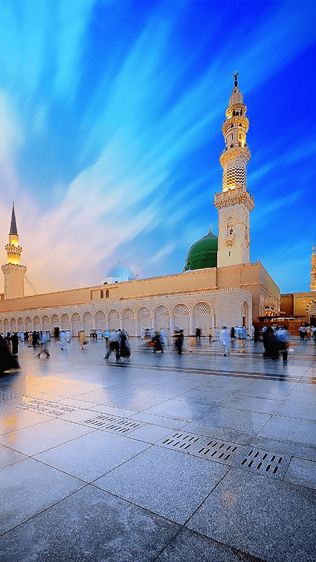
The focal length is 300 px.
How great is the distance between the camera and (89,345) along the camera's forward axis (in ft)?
72.1

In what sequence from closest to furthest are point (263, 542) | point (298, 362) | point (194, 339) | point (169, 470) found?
point (263, 542) < point (169, 470) < point (298, 362) < point (194, 339)

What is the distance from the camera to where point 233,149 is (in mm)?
37469

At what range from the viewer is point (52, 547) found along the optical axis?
1.79 metres

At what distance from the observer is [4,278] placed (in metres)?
62.0

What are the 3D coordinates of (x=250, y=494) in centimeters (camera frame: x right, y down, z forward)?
(71, 165, 231)

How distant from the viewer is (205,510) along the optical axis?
6.91 feet

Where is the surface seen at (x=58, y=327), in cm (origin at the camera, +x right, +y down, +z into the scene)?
(-1503, 699, 4506)

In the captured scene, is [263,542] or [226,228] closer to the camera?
[263,542]

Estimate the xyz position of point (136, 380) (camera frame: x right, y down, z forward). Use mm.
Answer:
(-502, 2286, 6863)

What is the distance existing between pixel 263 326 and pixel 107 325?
63.6 feet

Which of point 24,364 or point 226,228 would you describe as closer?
point 24,364

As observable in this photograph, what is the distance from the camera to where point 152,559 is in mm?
1683

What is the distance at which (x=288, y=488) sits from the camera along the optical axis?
239 cm

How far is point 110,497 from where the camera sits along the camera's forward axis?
229 cm

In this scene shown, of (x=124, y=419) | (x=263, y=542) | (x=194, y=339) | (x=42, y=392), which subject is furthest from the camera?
(x=194, y=339)

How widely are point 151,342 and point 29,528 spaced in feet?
48.6

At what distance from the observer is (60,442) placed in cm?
335

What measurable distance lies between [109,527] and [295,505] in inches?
51.8

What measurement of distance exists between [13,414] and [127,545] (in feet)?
10.9

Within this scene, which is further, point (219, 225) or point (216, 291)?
point (219, 225)

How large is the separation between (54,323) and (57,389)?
4204 cm

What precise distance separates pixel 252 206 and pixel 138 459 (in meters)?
38.9
